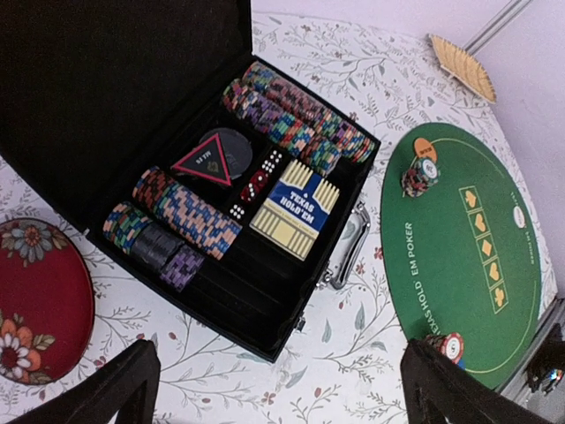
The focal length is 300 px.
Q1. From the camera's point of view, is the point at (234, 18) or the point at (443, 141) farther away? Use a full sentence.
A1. From the camera's viewpoint, the farther of the point at (443, 141) and the point at (234, 18) is the point at (443, 141).

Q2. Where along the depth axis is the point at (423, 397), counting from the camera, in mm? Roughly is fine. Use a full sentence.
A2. The scene depth at the point at (423, 397) is 77 millimeters.

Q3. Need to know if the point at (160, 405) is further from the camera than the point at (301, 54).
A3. No

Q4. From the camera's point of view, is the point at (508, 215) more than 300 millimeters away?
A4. Yes

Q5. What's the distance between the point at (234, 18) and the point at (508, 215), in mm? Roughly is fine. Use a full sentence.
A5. A string stretched from the point at (234, 18) to the point at (508, 215) would measure 597 millimeters.

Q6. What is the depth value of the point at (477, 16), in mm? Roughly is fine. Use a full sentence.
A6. Looking through the camera, the point at (477, 16) is about 537 millimeters away.

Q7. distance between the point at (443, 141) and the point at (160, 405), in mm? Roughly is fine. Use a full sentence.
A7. The point at (443, 141) and the point at (160, 405) are 564 millimeters apart.

